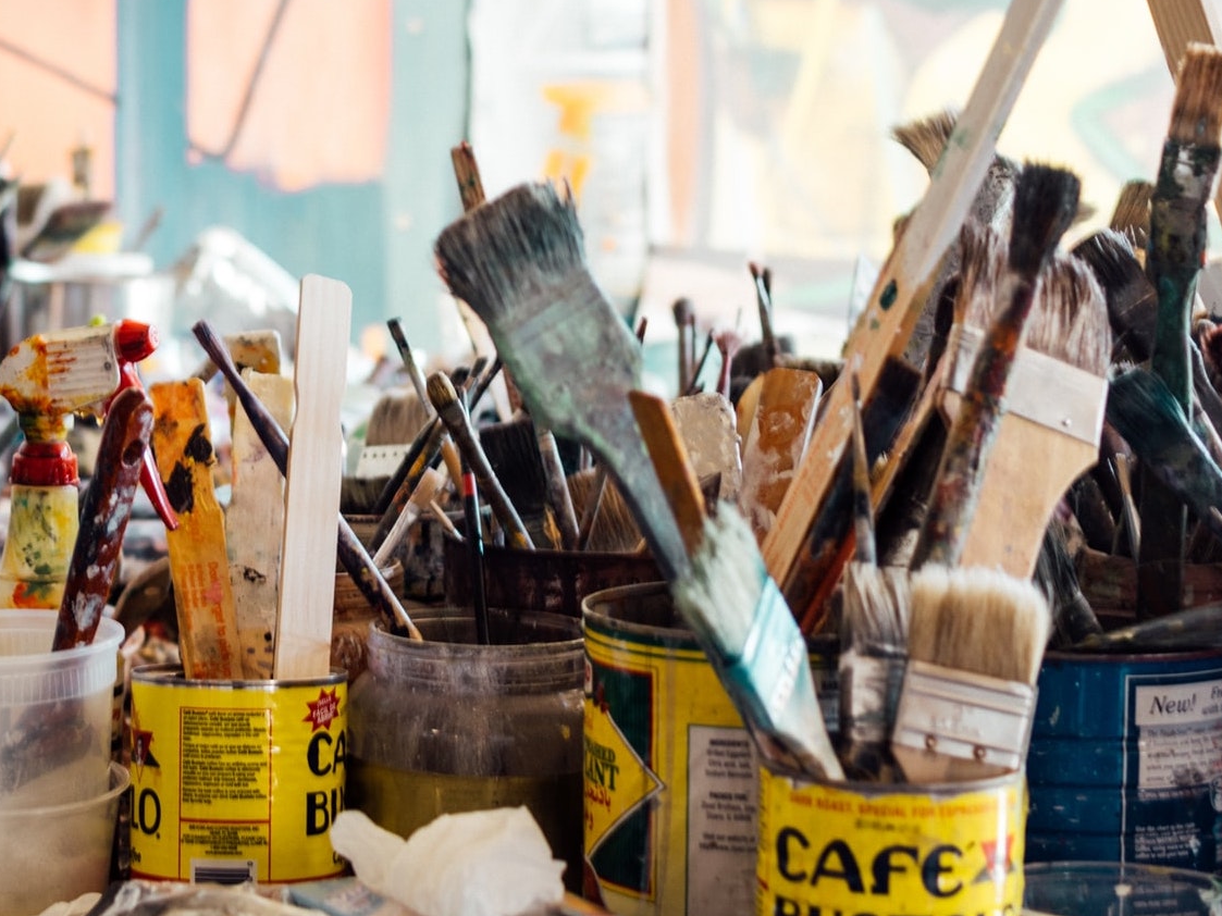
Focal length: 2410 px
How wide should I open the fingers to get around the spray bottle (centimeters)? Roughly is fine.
7 cm
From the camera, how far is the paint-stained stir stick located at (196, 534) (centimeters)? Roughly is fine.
110 cm
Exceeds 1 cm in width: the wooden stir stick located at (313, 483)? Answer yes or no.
yes
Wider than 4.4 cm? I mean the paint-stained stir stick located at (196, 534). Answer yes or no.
no
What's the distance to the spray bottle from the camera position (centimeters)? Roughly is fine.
122 cm
